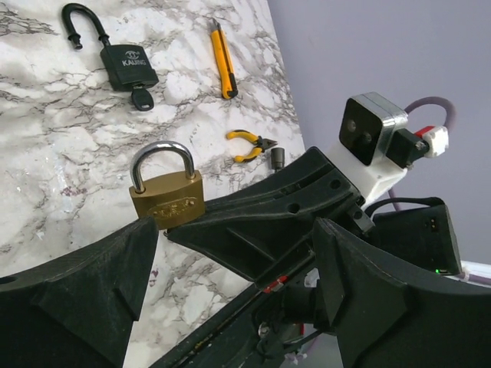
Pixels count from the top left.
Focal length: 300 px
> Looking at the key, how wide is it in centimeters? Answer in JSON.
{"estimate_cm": 2.5}
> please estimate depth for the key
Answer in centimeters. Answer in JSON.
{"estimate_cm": 36.7}
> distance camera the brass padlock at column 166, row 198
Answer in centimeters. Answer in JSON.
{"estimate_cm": 16.3}
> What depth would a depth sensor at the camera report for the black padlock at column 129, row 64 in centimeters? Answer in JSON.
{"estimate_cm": 35.2}
